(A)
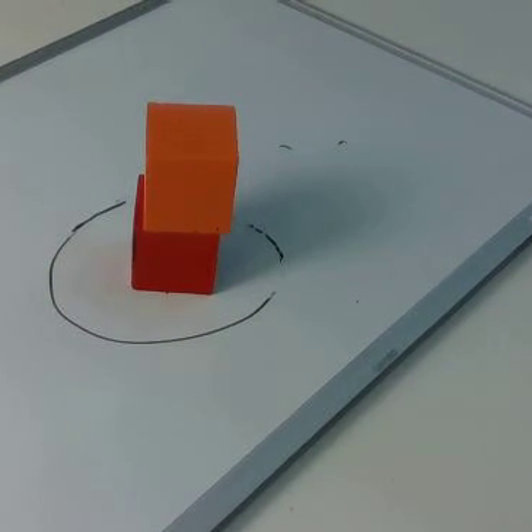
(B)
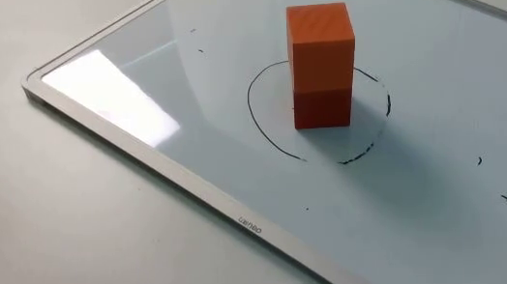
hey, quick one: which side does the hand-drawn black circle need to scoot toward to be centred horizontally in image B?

left

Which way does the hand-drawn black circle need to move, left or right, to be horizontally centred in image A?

right

